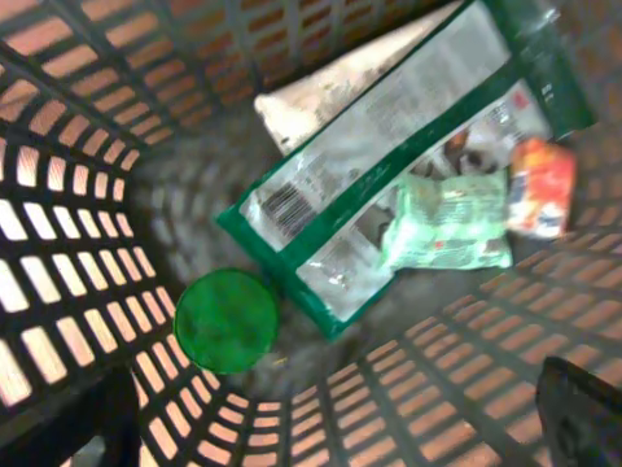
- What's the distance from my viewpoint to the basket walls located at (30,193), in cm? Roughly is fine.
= 24
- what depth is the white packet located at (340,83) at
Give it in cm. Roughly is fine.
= 33
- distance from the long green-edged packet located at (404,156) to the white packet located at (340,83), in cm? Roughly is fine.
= 8
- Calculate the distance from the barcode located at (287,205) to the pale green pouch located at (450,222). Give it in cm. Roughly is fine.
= 13
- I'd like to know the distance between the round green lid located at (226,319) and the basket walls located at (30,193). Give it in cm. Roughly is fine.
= 13
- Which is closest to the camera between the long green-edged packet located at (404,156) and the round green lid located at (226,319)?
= round green lid
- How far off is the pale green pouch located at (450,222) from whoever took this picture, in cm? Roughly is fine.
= 31
